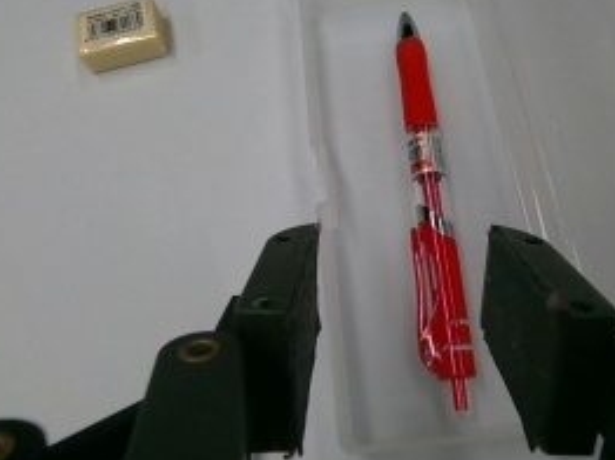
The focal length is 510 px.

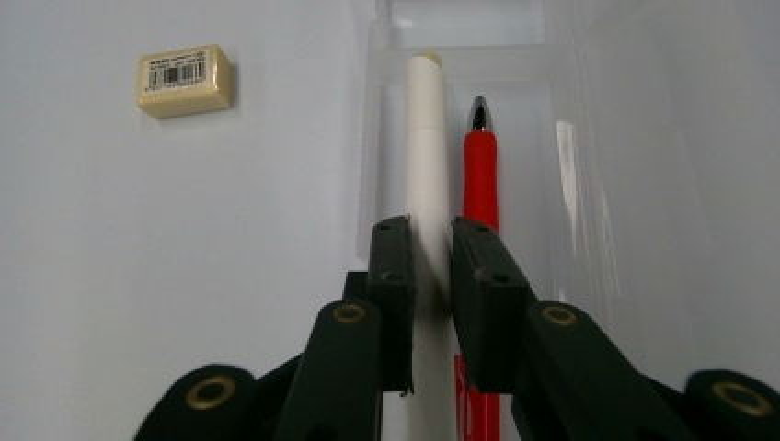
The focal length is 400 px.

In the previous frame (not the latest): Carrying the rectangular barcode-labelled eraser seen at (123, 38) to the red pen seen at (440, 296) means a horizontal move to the right in the frame.
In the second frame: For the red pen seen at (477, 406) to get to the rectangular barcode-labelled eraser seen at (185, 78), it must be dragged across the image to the left.
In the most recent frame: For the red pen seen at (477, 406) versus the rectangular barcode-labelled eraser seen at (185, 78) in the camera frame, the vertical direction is down.
